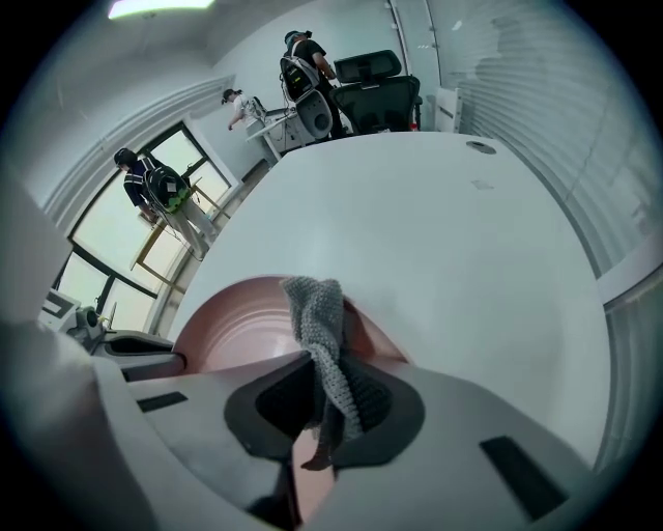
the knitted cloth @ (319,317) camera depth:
9.7 cm
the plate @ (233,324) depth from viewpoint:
14.3 cm
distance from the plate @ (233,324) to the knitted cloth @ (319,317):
10.6 cm
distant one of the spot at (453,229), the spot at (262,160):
the spot at (262,160)
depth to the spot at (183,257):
184.0 cm
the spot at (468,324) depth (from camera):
9.7 cm
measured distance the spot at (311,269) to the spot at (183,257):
273.9 cm
